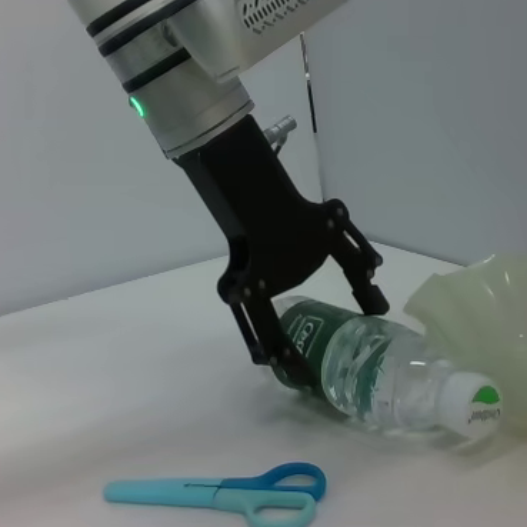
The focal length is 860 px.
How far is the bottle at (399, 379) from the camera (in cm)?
51.6
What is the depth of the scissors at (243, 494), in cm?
47.5
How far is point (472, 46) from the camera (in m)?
0.718
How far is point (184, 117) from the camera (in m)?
0.463
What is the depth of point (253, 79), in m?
0.958
